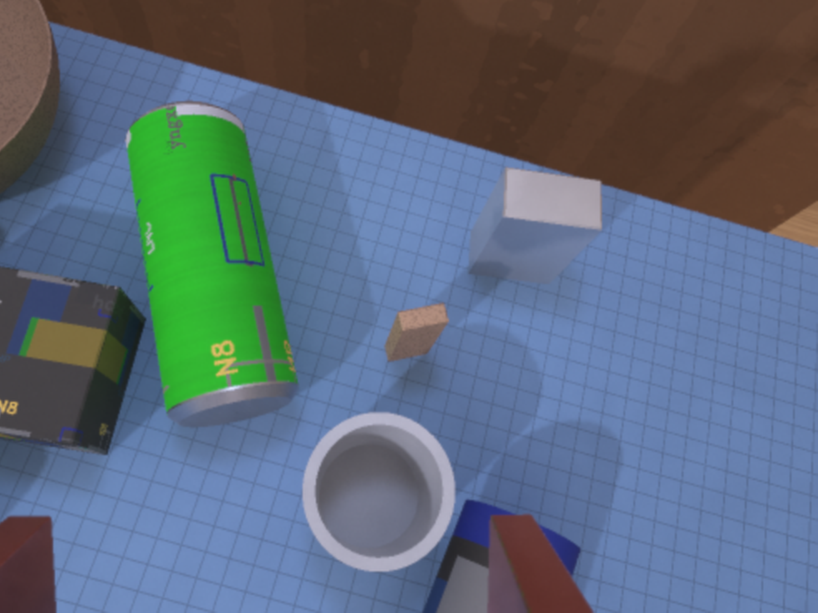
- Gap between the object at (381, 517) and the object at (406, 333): 0.033 metres
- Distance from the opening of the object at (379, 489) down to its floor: 0.049 metres
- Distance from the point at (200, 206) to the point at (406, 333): 0.098 metres
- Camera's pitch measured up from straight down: 20°
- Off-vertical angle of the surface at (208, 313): 86°
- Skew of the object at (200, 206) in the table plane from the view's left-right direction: 75°
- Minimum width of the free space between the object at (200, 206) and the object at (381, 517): 0.023 metres
